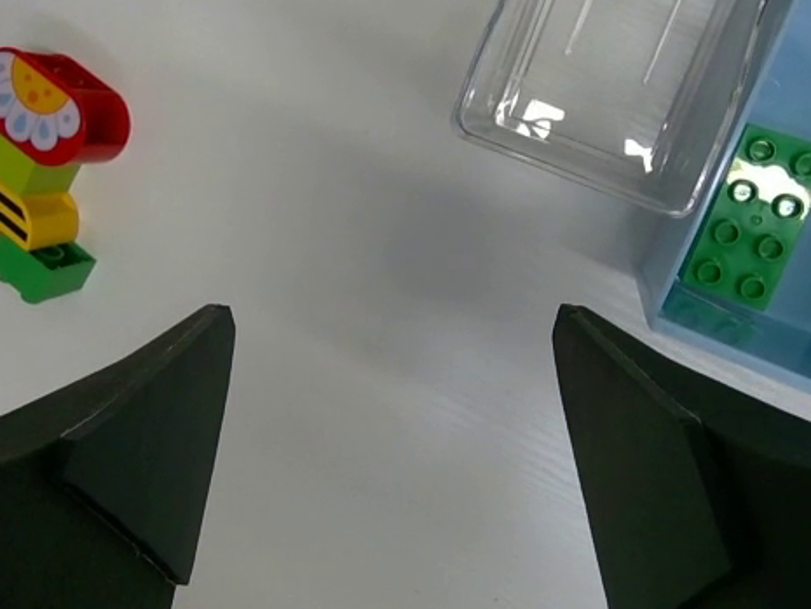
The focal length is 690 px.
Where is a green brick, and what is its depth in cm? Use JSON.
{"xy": [743, 248], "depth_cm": 25.0}
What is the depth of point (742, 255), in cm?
25.0
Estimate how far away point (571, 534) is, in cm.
29.4
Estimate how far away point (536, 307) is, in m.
0.287
